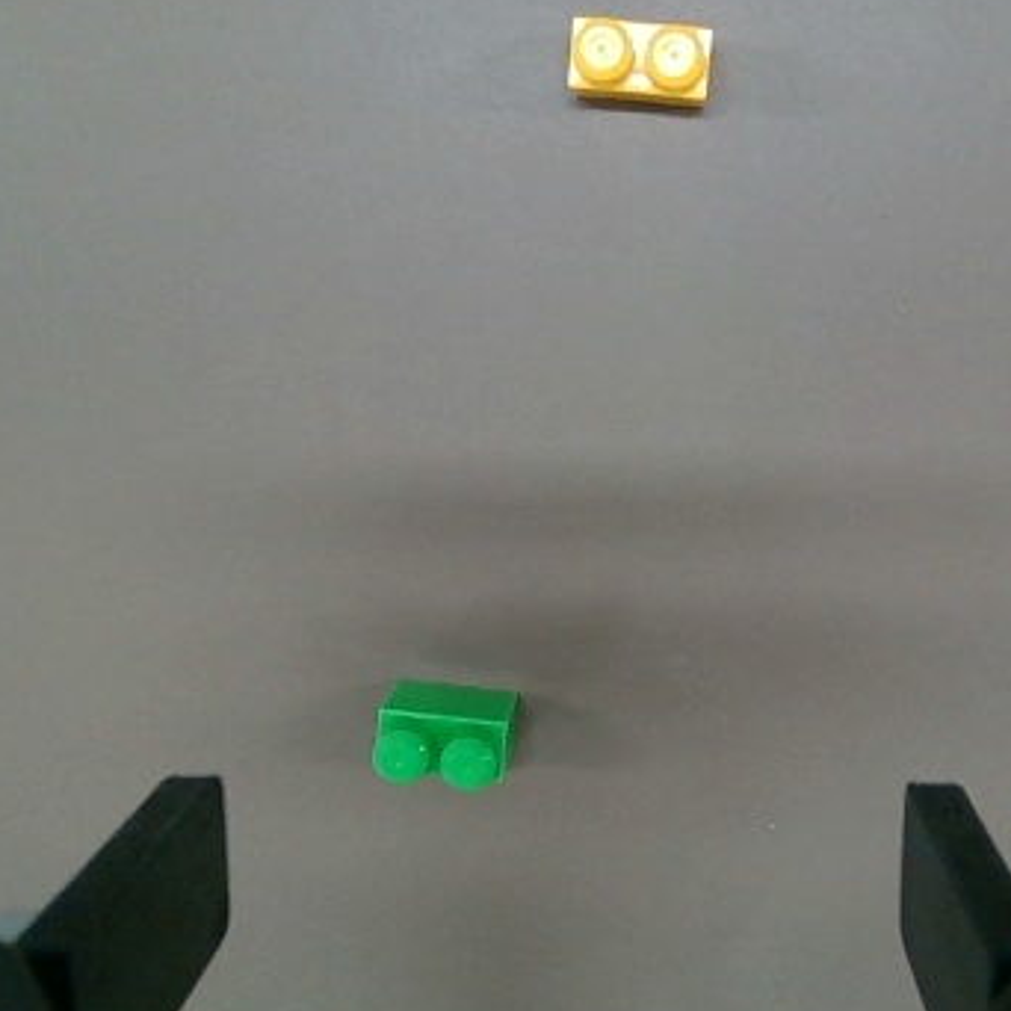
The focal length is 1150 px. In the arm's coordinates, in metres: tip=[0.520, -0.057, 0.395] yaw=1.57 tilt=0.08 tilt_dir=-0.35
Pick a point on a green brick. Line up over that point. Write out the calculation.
Green brick: pixel (450, 731)
Where the gripper would land: (642, 370)
Error right in the image ≈ -0.094 m
Error up in the image ≈ -0.166 m
Image right, in the arm's axes = (cos(yaw), sin(yaw)) = (cos(1.57), sin(1.57)) = (0.001, 1.000)
Image up, in the arm's axes = (-sin(yaw), cos(yaw)) = (-1.000, 0.001)
Move = error right * image right + error up * image up = -0.094 * (0.001, 1.000) + (-0.166) * (-1.000, 0.001) = (0.166, -0.094) m
Goal = tip + move = (0.520, -0.057) + (0.166, -0.094) = (0.686, -0.151) m
Distance to move = sqrt(0.166^2 + (-0.094)^2) = 0.191 m
Already lined up (within 0.02 m)? 0.191 >= 0.02, so no
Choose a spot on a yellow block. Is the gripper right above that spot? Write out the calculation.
Yellow block: pixel (637, 63)
Where the gripper would land: (642, 370)
Error right in the image ≈ 0.002 m
Error up in the image ≈ 0.141 m
Image right, in the arm's axes = (cos(yaw), sin(yaw)) = (cos(1.57), sin(1.57)) = (0.001, 1.000)
Image up, in the arm's axes = (-sin(yaw), cos(yaw)) = (-1.000, 0.001)
Move = error right * image right + error up * image up = 0.002 * (0.001, 1.000) + 0.141 * (-1.000, 0.001) = (-0.141, 0.002) m
Goal = tip + move = (0.520, -0.057) + (-0.141, 0.002) = (0.379, -0.055) m
Distance to move = sqrt((-0.141)^2 + 0.002^2) = 0.141 m
Lined up (within 0.02 m)? 0.141 >= 0.02, so no
